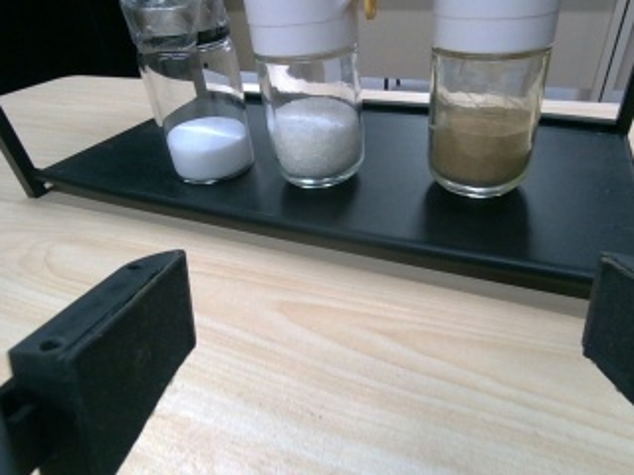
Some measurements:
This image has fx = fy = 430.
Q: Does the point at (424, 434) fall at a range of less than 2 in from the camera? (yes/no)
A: no
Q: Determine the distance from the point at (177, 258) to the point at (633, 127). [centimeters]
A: 40.2 cm
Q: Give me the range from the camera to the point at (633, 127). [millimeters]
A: 341 mm
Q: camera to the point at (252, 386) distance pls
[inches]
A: 6.7 in
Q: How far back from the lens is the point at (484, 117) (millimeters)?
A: 212 mm
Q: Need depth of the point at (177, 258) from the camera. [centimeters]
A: 8.1 cm
